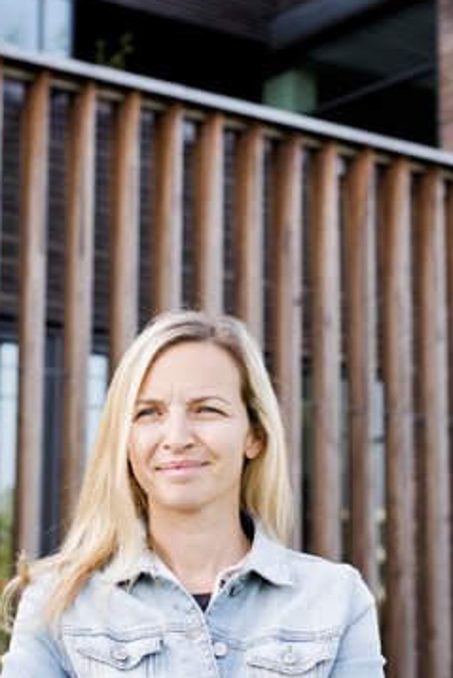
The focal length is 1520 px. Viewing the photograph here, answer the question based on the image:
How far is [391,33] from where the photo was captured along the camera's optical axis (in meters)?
12.7

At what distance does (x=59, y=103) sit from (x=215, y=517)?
9807mm

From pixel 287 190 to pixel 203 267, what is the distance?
0.87 m

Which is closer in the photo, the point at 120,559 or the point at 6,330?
the point at 120,559

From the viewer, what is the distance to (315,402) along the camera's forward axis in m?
9.62

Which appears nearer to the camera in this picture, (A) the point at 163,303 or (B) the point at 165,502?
(B) the point at 165,502

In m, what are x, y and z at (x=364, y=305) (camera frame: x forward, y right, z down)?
(9.84, 0.90, -0.21)

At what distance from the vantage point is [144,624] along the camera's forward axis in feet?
7.42

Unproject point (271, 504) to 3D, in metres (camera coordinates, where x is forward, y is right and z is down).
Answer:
(2.54, 0.08, 0.28)

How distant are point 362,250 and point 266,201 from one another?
10.1 ft

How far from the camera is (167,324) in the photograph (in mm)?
2426

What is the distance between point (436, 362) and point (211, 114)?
89.0 inches

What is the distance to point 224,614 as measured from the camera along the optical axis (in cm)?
230

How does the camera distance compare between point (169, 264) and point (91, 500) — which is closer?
point (91, 500)

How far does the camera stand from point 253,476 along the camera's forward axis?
2542 millimetres

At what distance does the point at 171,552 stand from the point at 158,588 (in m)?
0.08

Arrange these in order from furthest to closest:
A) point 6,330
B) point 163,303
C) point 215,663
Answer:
1. point 6,330
2. point 163,303
3. point 215,663

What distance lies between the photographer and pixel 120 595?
7.56 feet

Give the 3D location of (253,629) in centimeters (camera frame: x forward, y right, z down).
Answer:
(228, 4, 44)

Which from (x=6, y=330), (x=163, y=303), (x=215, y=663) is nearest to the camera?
(x=215, y=663)

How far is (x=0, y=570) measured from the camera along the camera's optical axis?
10.2 metres

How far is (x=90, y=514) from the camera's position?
7.97 feet

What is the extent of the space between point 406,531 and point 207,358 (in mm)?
7418
